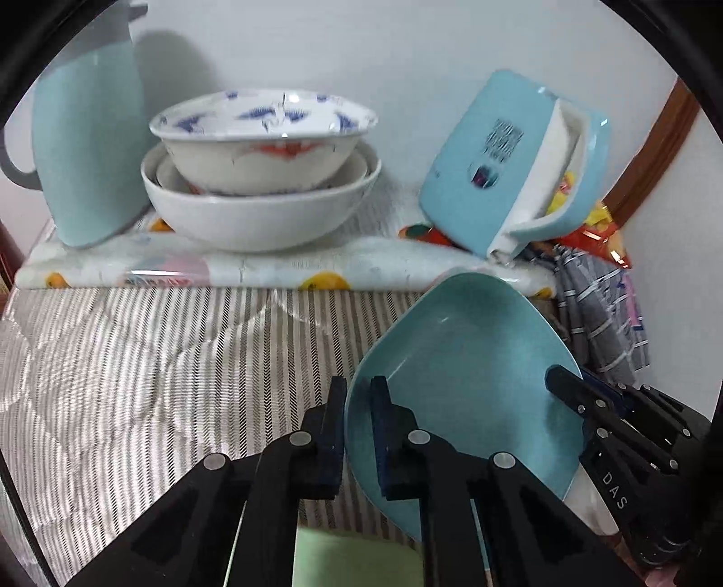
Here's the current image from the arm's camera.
<question>Please estimate how far the spot at (178, 447) lies from the spot at (401, 125). Answer in meters. Format: JSON</question>
<answer>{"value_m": 0.385}</answer>
<question>Please estimate how far the spot at (301, 166) lies from the spot at (516, 188). Answer in meters. Format: JSON</question>
<answer>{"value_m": 0.189}</answer>
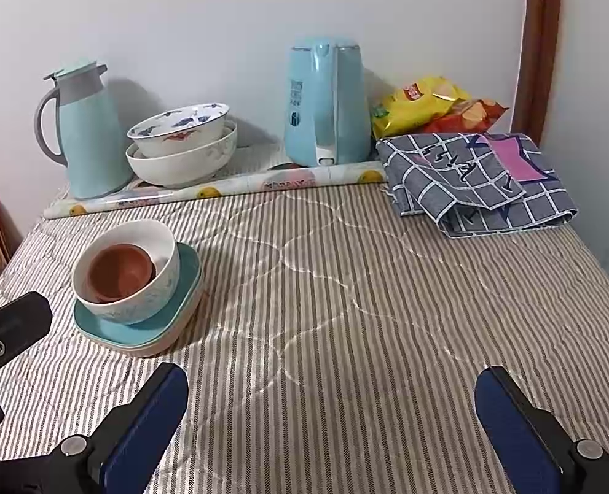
<question>Please estimate how far the spot at (196, 380) lies from the spot at (280, 13). Answer in meters. Format: JSON</question>
<answer>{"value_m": 0.598}</answer>
<question>Please estimate how far the spot at (568, 315) lies from the spot at (388, 483). Answer in meters. Format: JSON</question>
<answer>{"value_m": 0.276}</answer>
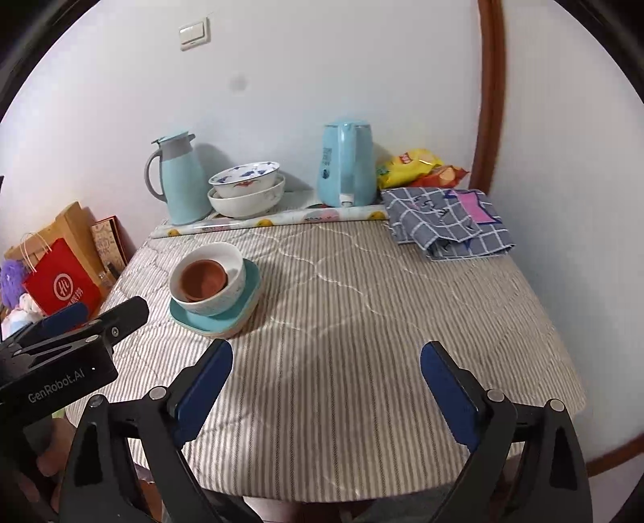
<question>Please estimate how far the spot at (439, 128) lies from the spot at (360, 352). Answer in meters. Format: JSON</question>
<answer>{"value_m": 0.643}</answer>
<question>Please estimate how far the spot at (246, 203) lies from the spot at (449, 214). Answer in meters. Format: JSON</question>
<answer>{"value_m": 0.436}</answer>
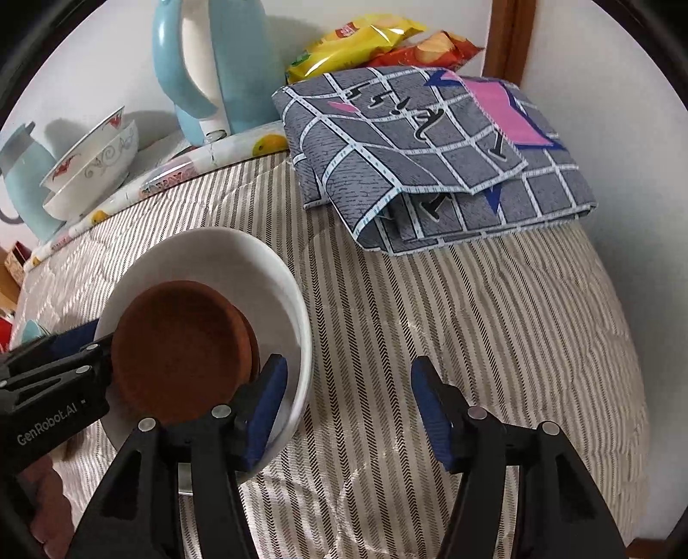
<question>Please estimate how far the spot at (529, 241) lies from the spot at (451, 156). Answer in meters. Format: JSON</question>
<answer>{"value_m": 0.093}</answer>
<question>Please estimate how far the spot at (495, 382) lies from the spot at (556, 292). Answer in meters. Format: JSON</question>
<answer>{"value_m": 0.093}</answer>
